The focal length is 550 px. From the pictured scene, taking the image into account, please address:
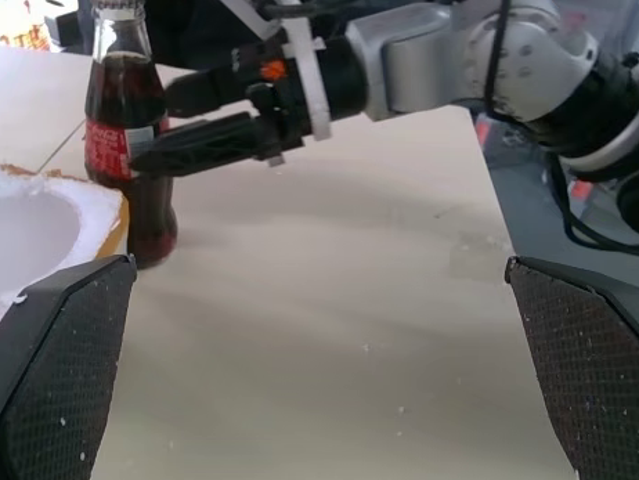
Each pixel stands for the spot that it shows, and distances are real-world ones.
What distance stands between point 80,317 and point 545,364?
7.3 cm

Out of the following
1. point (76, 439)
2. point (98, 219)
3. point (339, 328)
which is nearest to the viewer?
point (76, 439)

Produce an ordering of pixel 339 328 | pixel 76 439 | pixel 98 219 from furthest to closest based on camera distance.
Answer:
pixel 339 328
pixel 98 219
pixel 76 439

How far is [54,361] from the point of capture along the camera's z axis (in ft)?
0.215

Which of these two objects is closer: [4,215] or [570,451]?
[570,451]

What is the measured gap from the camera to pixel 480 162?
1.815 feet

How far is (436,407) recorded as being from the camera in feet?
1.017

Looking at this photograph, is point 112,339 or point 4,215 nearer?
point 112,339

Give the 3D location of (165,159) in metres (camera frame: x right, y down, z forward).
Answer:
(-0.087, -0.045, 0.302)

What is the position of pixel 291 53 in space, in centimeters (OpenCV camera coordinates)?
(-1.6, -10.1, 29.5)

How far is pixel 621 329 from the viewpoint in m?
0.074

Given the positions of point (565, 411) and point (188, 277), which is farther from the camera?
point (188, 277)

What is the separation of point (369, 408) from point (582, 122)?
0.204 meters

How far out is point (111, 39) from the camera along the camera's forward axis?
278 mm

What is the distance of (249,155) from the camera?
309 mm

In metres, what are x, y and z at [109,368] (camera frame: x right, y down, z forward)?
(-0.033, 0.021, 0.084)

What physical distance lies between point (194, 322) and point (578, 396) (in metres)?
0.274

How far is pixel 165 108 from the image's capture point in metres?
0.306

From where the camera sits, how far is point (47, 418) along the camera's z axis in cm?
6.3

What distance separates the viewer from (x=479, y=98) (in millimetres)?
321

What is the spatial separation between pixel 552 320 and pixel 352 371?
23.8 cm

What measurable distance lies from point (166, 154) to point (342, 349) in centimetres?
15.4

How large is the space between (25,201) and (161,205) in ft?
0.295
